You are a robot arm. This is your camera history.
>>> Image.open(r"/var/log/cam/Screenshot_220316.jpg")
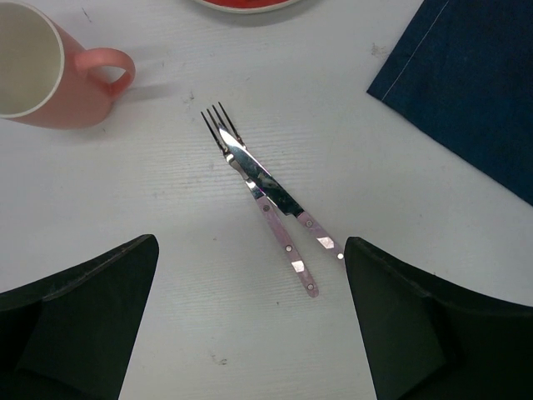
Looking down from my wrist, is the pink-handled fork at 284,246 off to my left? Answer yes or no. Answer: No
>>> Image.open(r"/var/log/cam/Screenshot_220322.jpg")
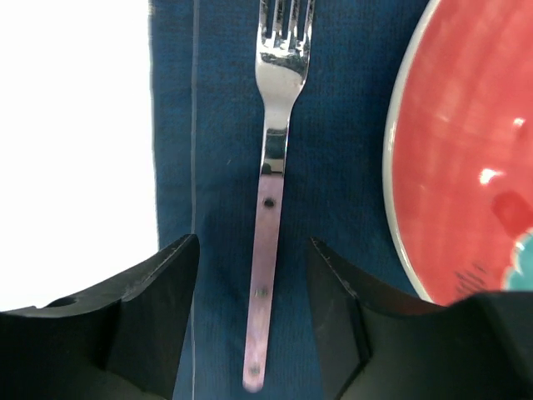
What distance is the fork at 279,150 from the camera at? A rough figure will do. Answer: 6 inches
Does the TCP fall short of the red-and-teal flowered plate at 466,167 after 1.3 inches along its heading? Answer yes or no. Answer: No
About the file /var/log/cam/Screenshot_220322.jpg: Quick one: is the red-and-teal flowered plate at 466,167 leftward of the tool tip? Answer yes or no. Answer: No
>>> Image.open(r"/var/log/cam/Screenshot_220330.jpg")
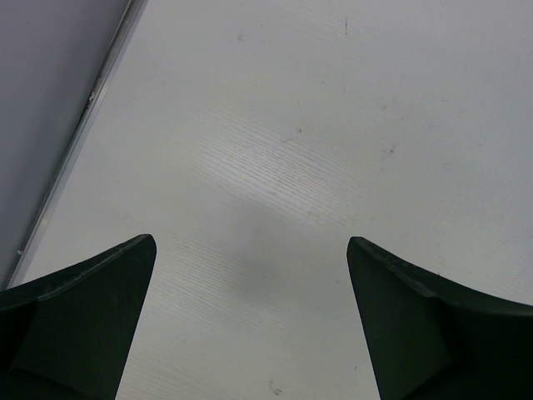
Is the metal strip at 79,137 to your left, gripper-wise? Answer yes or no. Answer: Yes
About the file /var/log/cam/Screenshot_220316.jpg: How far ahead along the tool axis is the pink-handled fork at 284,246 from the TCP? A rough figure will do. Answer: 4 inches
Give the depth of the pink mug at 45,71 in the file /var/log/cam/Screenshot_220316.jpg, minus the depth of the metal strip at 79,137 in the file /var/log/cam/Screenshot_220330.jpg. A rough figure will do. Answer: -3 inches
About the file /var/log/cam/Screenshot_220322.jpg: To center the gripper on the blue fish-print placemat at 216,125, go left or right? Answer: Left
